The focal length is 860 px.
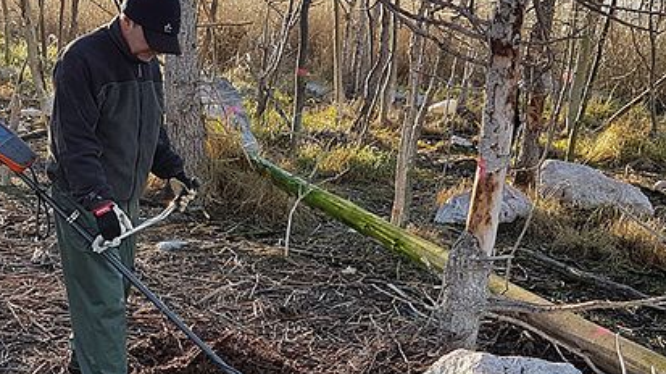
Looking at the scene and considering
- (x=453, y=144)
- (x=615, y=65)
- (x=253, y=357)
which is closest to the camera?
(x=253, y=357)

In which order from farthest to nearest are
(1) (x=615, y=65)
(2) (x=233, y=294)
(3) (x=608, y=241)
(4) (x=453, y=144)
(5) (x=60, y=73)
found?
(1) (x=615, y=65) > (4) (x=453, y=144) > (3) (x=608, y=241) > (2) (x=233, y=294) > (5) (x=60, y=73)

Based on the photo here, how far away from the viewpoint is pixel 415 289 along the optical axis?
483 centimetres

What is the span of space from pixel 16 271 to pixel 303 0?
12.6 ft

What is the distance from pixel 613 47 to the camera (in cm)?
1100

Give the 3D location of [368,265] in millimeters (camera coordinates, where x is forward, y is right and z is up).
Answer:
(5229, 213, -477)

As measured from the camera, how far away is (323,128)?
890 cm

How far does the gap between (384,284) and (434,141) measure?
446 cm

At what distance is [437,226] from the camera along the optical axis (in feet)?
20.5

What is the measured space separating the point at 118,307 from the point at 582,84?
19.3 feet

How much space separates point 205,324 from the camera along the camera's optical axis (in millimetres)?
4154

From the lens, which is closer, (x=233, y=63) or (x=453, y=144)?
(x=453, y=144)

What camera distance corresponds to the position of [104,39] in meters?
3.15

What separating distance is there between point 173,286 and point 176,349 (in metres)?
0.87

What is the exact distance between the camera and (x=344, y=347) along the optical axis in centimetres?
403

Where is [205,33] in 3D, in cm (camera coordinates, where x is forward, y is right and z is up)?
(869, -130, 157)

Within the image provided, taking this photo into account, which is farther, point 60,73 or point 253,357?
point 253,357

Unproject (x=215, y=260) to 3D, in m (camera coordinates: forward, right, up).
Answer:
(5.12, -0.71, -0.44)

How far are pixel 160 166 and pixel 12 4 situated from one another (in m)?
14.2

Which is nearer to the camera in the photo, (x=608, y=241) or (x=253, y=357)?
(x=253, y=357)

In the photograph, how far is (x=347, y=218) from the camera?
5396mm

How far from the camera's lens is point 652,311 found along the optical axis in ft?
16.8

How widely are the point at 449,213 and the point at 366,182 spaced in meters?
1.16
